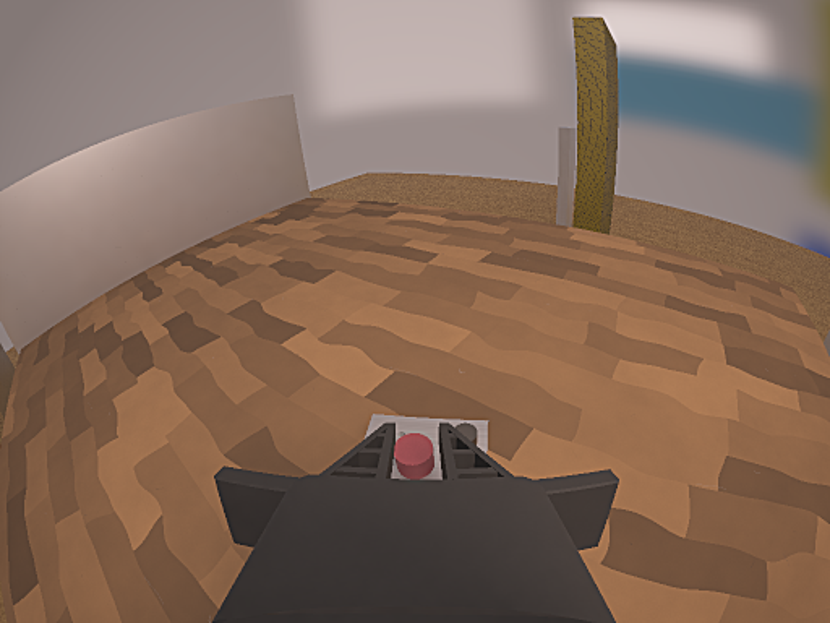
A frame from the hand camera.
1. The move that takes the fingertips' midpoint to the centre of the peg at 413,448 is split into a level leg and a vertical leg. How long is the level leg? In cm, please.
4
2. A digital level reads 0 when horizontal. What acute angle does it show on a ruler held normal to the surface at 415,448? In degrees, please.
90
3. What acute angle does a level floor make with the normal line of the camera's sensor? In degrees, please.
32
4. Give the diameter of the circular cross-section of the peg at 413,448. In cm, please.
2
